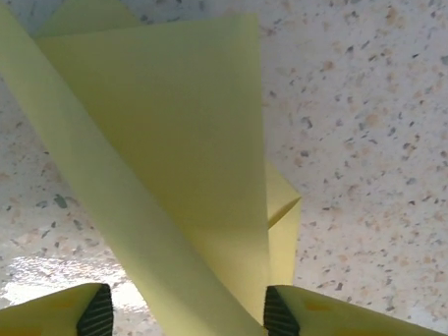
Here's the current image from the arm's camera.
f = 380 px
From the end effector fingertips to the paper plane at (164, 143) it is 1.8 inches.
